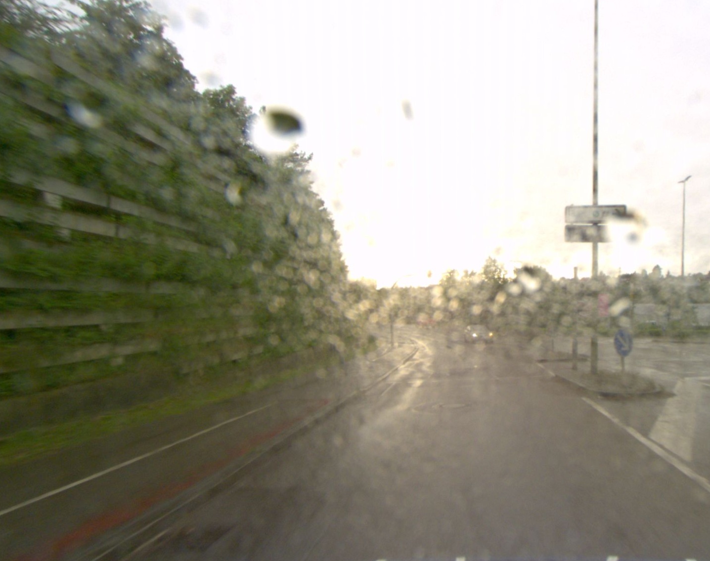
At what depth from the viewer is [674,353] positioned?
18717mm

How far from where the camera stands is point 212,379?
11745mm

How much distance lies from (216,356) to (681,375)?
1297cm

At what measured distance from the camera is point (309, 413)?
8.52 meters

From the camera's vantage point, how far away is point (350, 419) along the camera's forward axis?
8288mm

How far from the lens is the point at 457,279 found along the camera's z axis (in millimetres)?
71401

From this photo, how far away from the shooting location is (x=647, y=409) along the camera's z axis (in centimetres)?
705

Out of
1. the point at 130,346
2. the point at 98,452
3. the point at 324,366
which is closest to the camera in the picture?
the point at 98,452

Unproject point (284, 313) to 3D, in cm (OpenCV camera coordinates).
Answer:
(-258, 138, 1936)

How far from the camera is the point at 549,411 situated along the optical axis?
7.62 m

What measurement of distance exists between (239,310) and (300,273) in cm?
1053

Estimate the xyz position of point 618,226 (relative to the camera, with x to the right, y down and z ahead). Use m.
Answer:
(6.70, -1.45, 10.45)

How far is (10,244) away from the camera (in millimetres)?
8424

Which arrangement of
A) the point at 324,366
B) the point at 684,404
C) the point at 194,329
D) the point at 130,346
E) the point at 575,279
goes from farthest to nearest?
the point at 324,366 → the point at 575,279 → the point at 194,329 → the point at 130,346 → the point at 684,404

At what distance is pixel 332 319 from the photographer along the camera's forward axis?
2488 cm

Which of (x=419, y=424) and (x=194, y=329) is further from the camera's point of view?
(x=194, y=329)

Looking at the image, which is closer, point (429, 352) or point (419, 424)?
point (419, 424)

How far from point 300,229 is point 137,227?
1463cm

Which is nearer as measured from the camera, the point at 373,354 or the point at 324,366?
the point at 324,366

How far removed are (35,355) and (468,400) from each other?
23.9 feet

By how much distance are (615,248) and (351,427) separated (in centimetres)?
822

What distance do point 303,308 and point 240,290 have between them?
24.7ft

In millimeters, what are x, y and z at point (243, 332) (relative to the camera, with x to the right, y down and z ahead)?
(-2987, 1570, 13997)
